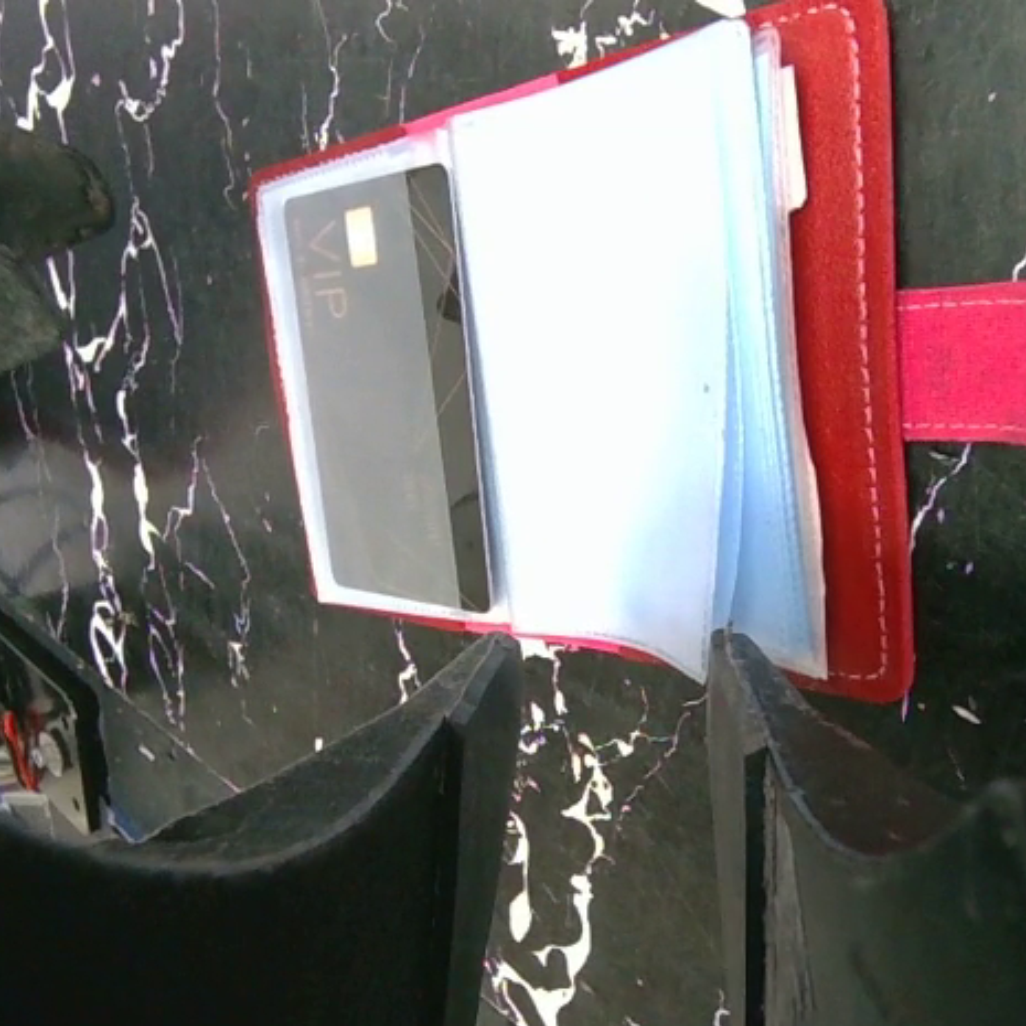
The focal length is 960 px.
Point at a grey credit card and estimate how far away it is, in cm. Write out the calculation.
Position in the image: (373, 248)
Opposite edges: (363, 181), (421, 601)
Size in pixels = sqrt((421 - 363)**2 + (601 - 181)**2) = 424 px
Physical size ~ 9.0 cm
Depth = focal length * physical size / size in pixels = 960 * 9.0 / 424 = 20.4 cm
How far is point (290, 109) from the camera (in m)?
0.21
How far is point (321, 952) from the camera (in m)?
0.06
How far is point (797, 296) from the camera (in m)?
0.14
